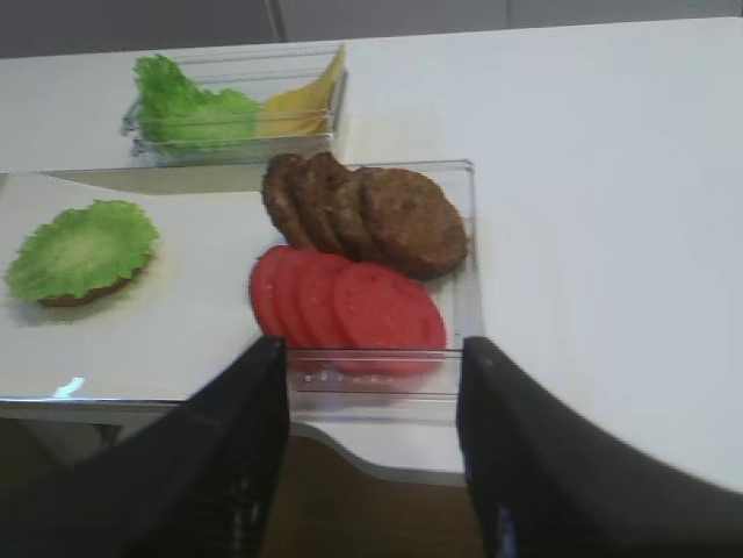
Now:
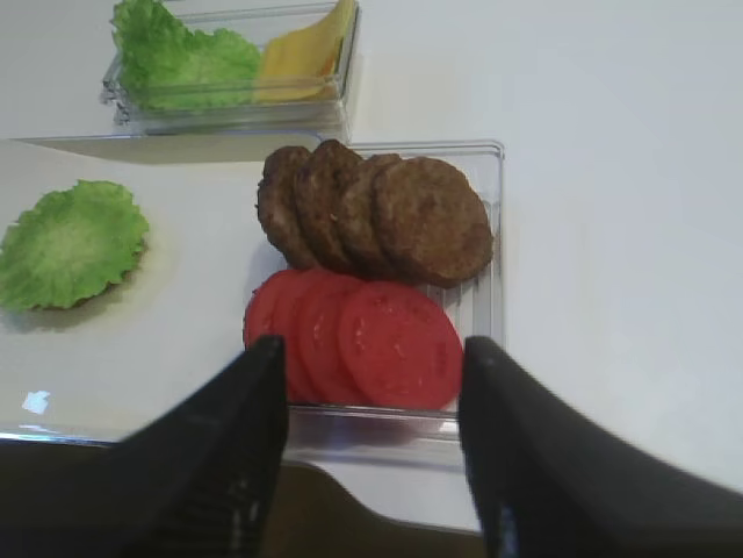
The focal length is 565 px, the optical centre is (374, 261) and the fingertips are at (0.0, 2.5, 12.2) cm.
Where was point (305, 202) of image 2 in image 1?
[304, 193]
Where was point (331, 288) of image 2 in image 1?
[325, 264]
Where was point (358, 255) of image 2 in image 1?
[349, 240]
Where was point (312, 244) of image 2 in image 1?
[309, 229]
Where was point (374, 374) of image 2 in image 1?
[366, 336]
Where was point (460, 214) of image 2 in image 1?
[438, 216]
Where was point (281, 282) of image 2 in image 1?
[281, 254]
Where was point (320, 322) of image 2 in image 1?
[317, 288]
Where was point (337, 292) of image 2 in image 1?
[330, 267]
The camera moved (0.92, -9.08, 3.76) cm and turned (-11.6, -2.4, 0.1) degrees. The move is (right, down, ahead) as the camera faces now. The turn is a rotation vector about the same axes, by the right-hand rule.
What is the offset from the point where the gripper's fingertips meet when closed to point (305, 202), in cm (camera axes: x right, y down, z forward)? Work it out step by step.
Same point in image 1: (304, 193)
Lens distortion: small
With the camera's turn undone = (304, 193) rotated by (11.6, 2.4, -0.1) degrees = (325, 73)
Disparity in y = 73 - 202 = -129 px
Pixels from centre = 73 - 261 = -188 px
Depth = (focal length * move down - pixels from centre * move ahead) / disparity = (565 * (-9.08) - (-188) * 3.76) / (-129) = (-5130.2 - (-706.88)) / (-129) = -4423.32 / (-129) = 34.3 cm
Right of the camera = (x - centre x) * depth / focal length = (305 - 374) * 34.3 / 565 = -4.2 cm
Down from the camera = (y - centre y) * depth / focal length = (202 - 261) * 34.3 / 565 = -3.6 cm
From the fingertips = (right, down, depth) - fingertips = (-4.2, -3.6, 34.3) - (0.0, 2.5, 12.2) = (-4.2, -6.1, 22.1) cm
Between the fingers? no
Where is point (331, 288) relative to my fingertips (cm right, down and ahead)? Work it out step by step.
Same point in image 1: (325, 264)
Lens distortion: small
With the camera's turn undone = (325, 264) rotated by (11.6, 2.4, -0.1) degrees = (348, 148)
Disparity in y = 148 - 288 = -140 px
Pixels from centre = 148 - 261 = -113 px
Depth = (focal length * move down - pixels from centre * move ahead) / disparity = (565 * (-9.08) - (-113) * 3.76) / (-140) = (-5130.2 - (-424.88)) / (-140) = -4705.32 / (-140) = 33.6 cm
Right of the camera = (x - centre x) * depth / focal length = (331 - 374) * 33.6 / 565 = -2.6 cm
Down from the camera = (y - centre y) * depth / focal length = (288 - 261) * 33.6 / 565 = 1.6 cm
From the fingertips = (right, down, depth) - fingertips = (-2.6, 1.6, 33.6) - (0.0, 2.5, 12.2) = (-2.6, -0.9, 21.4) cm
Between the fingers? no
